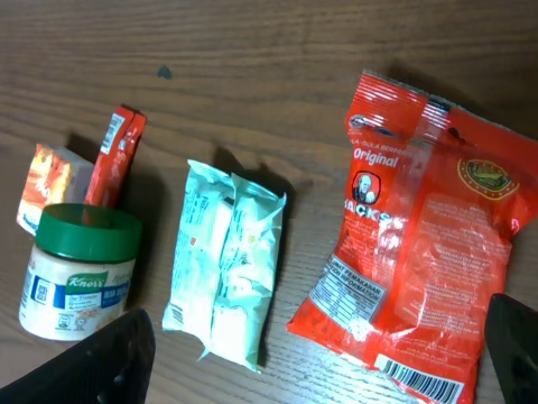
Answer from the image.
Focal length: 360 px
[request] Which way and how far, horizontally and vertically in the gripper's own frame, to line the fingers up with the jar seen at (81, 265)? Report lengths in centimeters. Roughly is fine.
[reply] Left: 15 centimeters, down: 7 centimeters.
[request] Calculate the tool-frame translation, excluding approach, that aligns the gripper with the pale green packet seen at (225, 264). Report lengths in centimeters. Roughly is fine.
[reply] Left: 6 centimeters, down: 6 centimeters.
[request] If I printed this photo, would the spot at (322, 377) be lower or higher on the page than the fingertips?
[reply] Lower.
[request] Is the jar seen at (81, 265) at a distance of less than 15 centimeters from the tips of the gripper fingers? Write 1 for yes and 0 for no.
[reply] 0
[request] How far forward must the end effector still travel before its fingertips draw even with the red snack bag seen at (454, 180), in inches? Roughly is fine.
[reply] About 3 inches.
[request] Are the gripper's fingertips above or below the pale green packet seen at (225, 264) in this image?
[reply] Below.
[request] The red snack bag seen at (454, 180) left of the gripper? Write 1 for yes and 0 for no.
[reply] 0
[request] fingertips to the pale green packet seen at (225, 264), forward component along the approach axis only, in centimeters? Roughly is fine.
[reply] About 12 centimeters.
